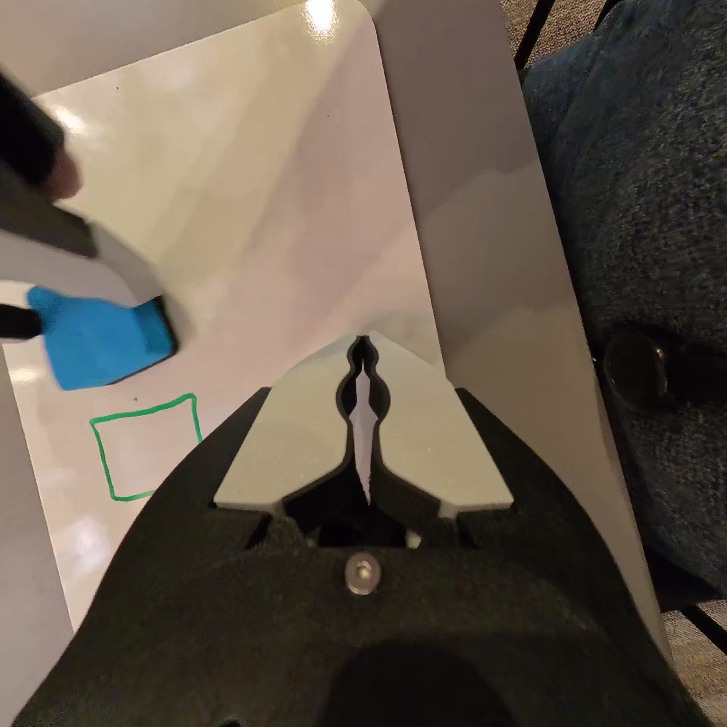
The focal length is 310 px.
Question: In this picture, how far from the camera is the point at <467, 183>?
a. 3.3 centimetres
b. 1.6 centimetres
c. 13.8 centimetres
d. 6.8 centimetres
Answer: c

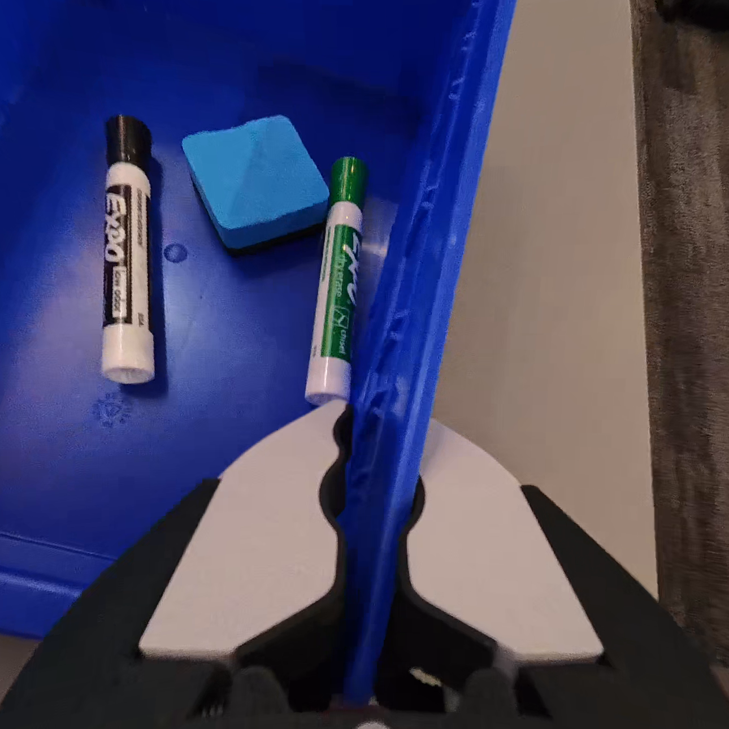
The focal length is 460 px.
Question: In this picture, how far from the camera is the light blue eraser seen at <255, 182>?
a. 21.3 centimetres
b. 39.8 centimetres
Answer: a

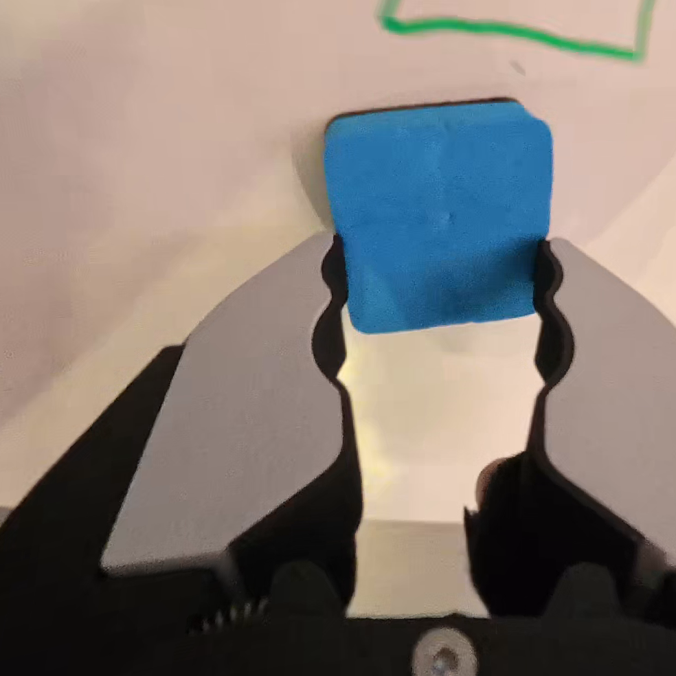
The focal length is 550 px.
Question: In this picture, how far from the camera is the blue foam eraser seen at <440, 219>?
a. 17.0 centimetres
b. 8.4 centimetres
c. 24.1 centimetres
d. 12.0 centimetres
Answer: d

